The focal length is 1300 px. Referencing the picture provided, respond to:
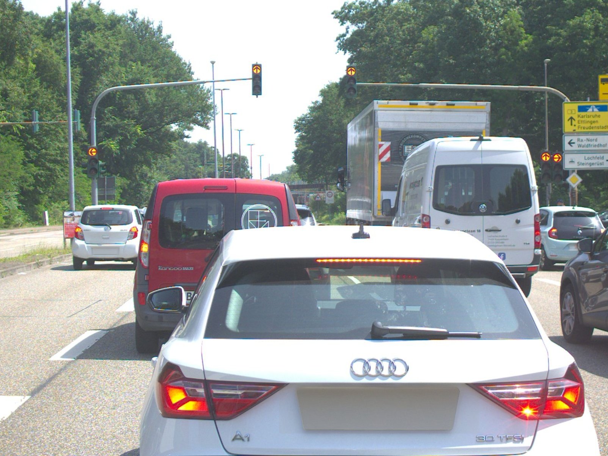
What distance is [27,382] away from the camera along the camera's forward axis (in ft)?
36.0

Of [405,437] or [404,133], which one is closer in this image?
[405,437]

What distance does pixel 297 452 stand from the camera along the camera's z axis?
445 centimetres

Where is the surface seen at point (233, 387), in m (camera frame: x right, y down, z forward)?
(-0.24, 0.54, 4.47)

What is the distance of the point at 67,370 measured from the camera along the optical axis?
38.7 ft

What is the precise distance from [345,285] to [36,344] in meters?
10.1

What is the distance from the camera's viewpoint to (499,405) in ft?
14.8

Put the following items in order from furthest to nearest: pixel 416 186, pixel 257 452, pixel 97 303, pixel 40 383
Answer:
pixel 416 186 → pixel 97 303 → pixel 40 383 → pixel 257 452

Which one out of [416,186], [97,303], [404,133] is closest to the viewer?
[97,303]

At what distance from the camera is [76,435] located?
27.9 ft

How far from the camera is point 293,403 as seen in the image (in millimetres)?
4490

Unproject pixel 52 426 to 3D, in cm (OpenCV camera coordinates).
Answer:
(-173, 136, 895)

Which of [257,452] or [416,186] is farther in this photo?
[416,186]

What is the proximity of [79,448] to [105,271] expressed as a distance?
20674mm

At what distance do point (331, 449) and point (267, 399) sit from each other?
0.91ft

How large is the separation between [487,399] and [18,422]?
540 cm

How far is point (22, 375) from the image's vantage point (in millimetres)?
11400

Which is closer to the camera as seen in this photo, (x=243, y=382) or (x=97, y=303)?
(x=243, y=382)

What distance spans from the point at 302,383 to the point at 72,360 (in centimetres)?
844

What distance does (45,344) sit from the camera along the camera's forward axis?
1410 cm

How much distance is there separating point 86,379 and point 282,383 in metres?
7.09

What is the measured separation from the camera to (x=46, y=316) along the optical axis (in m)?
17.6

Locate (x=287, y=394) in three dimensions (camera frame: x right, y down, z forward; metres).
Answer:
(-0.06, 0.56, 4.45)
